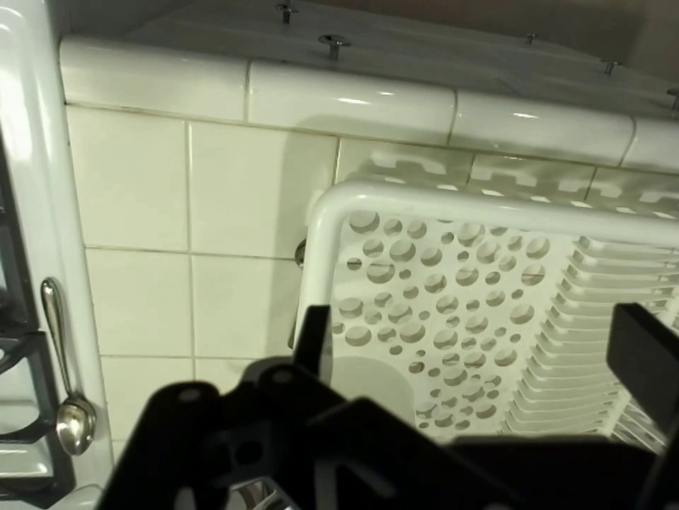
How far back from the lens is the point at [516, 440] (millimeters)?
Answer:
95 millimeters.
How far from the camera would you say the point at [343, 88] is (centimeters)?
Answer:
Approximately 37.8 centimeters.
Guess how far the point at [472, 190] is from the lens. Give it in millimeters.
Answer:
Approximately 420 millimeters.
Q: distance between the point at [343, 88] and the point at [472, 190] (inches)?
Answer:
Roughly 5.2 inches in a straight line.
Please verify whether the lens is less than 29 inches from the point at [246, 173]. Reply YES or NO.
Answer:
YES
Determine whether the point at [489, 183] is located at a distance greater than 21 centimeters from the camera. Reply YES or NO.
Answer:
YES
